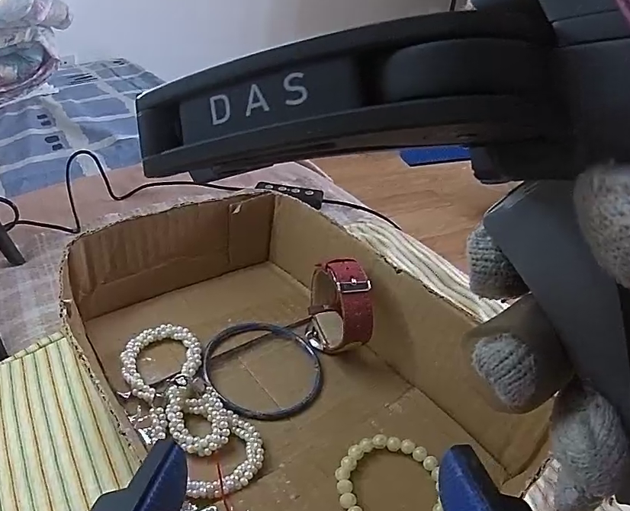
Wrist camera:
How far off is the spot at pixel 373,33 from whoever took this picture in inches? Measured from the camera, the spot at pixel 373,33 is 2.7 in away.
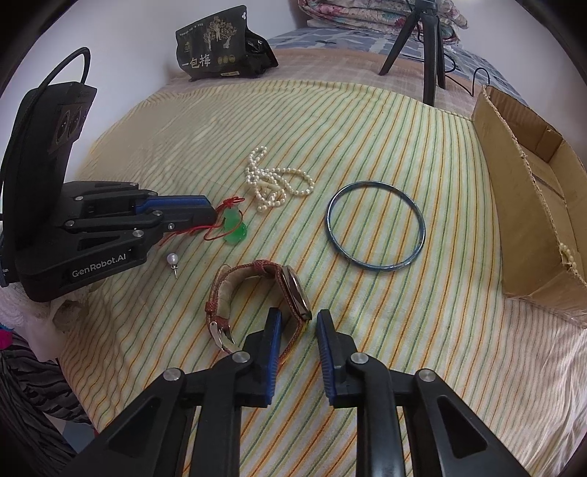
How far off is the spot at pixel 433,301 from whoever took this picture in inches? Measured from the camera, the spot at pixel 433,301 is 4.6 in away.
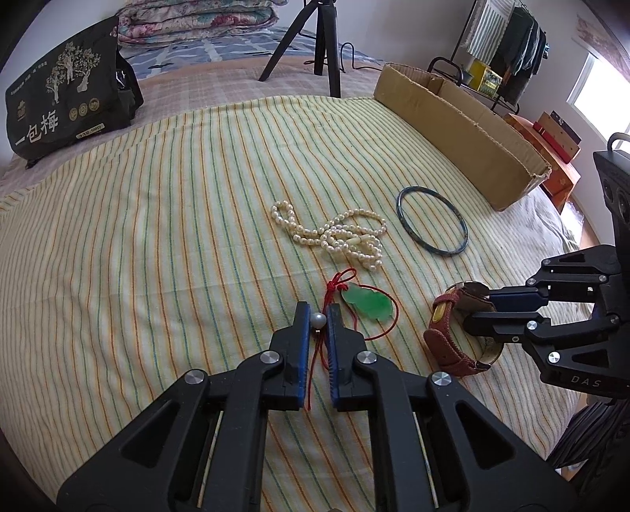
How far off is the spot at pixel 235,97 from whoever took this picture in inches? Measured from the camera, the spot at pixel 235,97 is 9.8 in away.
